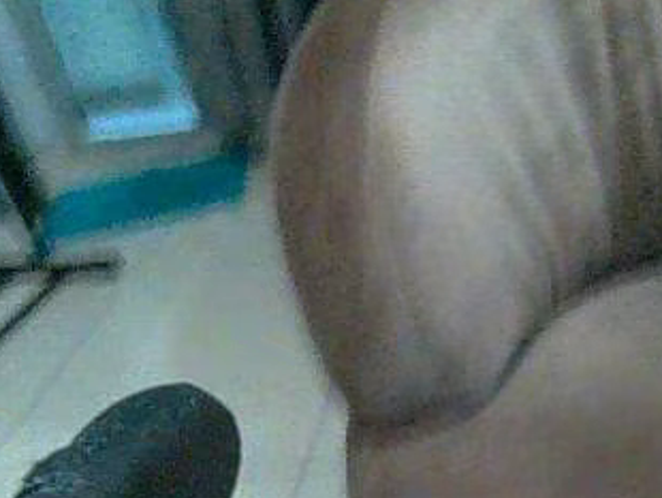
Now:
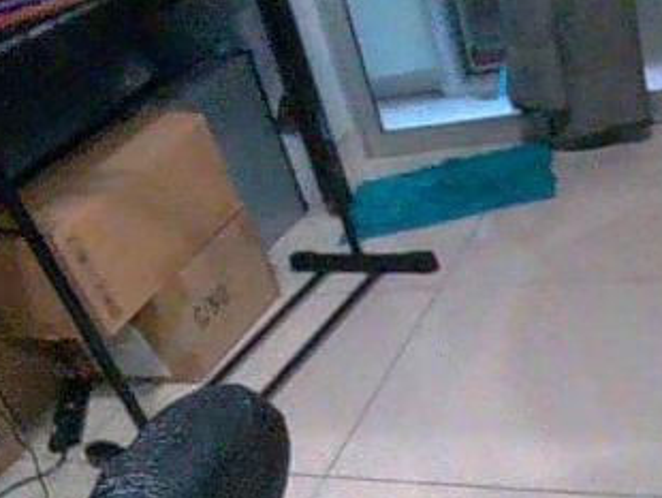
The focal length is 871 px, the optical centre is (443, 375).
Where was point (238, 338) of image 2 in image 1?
out of view
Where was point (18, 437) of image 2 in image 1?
out of view
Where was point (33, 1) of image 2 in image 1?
out of view
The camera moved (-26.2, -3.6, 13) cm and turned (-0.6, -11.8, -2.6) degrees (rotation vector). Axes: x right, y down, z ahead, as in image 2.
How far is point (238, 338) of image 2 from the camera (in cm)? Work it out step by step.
Match in image 1: out of view, so can't triangulate
Depth ≈ 168.7 cm
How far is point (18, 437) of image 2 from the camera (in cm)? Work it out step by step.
Match in image 1: out of view, so can't triangulate
Depth ≈ 156.7 cm
